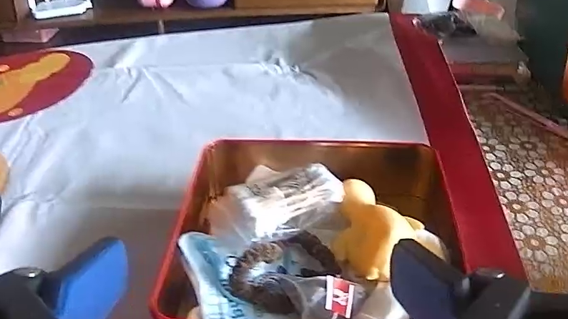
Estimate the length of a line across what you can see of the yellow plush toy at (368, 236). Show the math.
Real span ≈ 4.3 cm
Opposite edges: (349, 263), (389, 207)
Span in the image = √((389 - 349)² + (263 - 207)²) = 69 px
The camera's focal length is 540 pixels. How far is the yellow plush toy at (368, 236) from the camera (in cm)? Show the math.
Depth = focal length × real span / span in the image = 540 × 4.3 / 69 = 33.7 cm
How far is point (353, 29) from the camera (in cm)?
67.0
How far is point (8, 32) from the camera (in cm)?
203.7
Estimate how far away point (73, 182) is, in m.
0.492
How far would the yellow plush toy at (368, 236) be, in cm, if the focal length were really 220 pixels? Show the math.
Depth = focal length × real span / span in the image = 220 × 4.3 / 69 = 13.7 cm
